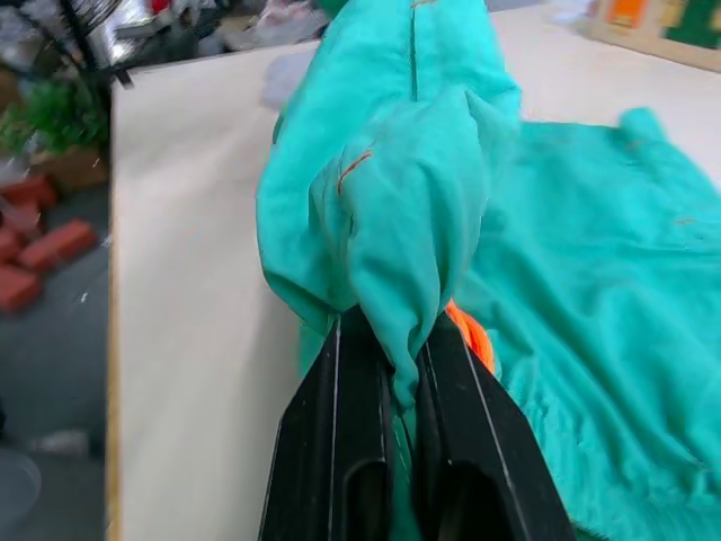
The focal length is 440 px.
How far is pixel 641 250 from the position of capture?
0.742 ft

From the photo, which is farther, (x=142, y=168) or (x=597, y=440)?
(x=142, y=168)

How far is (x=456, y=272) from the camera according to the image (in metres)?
0.07

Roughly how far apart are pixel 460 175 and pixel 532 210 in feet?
0.65

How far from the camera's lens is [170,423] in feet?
0.64

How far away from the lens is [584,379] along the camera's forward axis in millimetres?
156

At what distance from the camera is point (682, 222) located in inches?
9.87

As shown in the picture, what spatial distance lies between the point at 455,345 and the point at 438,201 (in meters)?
0.02

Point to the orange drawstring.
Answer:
[468, 333]

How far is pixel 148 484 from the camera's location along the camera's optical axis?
0.17 m

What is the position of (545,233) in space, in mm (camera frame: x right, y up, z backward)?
(98, 17, -237)

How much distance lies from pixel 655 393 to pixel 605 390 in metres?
0.02

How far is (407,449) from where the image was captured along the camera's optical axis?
0.07 metres

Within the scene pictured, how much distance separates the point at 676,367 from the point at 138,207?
34.3 cm

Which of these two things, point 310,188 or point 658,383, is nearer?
point 310,188

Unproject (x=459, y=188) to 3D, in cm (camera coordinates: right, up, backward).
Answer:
(1.6, 1.3, -7.6)

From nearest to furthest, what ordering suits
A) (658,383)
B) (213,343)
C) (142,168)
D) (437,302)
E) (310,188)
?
(437,302)
(310,188)
(658,383)
(213,343)
(142,168)

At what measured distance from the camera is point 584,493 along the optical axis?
12.7 cm
